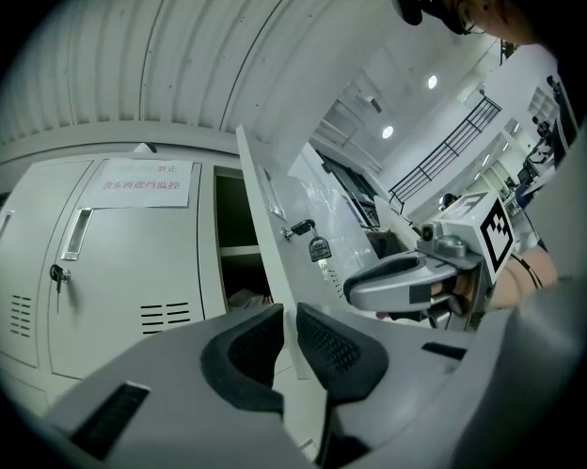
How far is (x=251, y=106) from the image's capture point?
99.0 cm

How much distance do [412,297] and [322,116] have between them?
147.3 cm

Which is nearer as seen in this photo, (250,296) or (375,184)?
(250,296)

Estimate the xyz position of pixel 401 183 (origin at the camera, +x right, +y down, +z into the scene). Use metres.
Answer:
(4.578, -2.155, 5.068)

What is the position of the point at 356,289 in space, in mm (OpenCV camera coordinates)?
(60, 52, 123)

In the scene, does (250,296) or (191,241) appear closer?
(191,241)

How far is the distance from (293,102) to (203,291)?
1485 mm

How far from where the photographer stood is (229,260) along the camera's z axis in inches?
12.05

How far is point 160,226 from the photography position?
18.5cm

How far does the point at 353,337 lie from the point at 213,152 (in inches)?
57.47

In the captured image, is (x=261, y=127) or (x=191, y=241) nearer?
(x=191, y=241)

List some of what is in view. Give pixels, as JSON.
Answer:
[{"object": "paper notice", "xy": [140, 180]}]

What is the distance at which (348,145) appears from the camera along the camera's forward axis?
171.05 inches

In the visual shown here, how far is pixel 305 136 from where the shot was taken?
119.0 centimetres

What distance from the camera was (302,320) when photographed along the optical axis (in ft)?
0.31

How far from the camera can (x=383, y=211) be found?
1.07m

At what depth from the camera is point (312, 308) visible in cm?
9.4

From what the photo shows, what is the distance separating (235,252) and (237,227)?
0.33 meters
